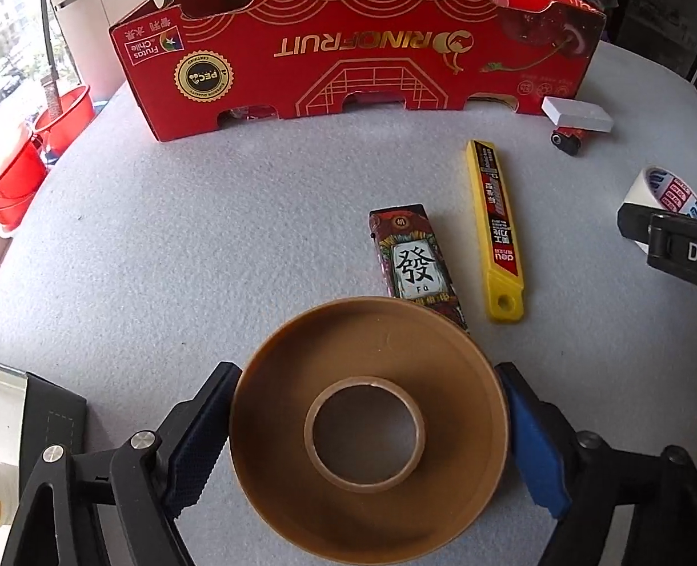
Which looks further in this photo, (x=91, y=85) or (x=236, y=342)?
(x=91, y=85)

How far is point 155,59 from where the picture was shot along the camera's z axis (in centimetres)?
14.2

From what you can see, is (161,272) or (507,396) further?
(161,272)

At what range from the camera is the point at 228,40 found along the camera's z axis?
0.142 m

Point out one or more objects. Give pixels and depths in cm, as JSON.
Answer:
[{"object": "yellow blade case", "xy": [494, 228], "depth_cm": 14.0}, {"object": "red cardboard fruit box", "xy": [351, 55], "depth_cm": 16.0}, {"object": "printed lighter", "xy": [413, 262], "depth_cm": 13.2}, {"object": "white table cover", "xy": [202, 239], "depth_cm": 15.4}, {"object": "wide brown tape roll", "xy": [368, 508], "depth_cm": 8.7}]

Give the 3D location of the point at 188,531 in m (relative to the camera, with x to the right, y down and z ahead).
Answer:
(-0.058, 0.089, 0.093)

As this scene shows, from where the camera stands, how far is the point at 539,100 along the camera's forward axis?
7.31 inches

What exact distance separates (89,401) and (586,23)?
12.76 inches

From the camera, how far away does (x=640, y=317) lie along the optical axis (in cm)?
12.4

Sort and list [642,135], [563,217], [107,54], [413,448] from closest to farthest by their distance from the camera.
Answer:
[413,448] → [563,217] → [642,135] → [107,54]

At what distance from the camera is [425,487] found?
3.40 inches

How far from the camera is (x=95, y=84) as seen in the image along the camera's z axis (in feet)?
3.409

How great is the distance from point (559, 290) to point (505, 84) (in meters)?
0.134

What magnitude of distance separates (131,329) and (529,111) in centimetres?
26.4

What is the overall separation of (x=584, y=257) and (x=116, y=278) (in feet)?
0.745

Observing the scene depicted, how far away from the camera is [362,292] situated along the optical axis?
137 mm

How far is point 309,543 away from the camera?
0.079 m

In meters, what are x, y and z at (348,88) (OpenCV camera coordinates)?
(-0.001, -0.111, 0.180)
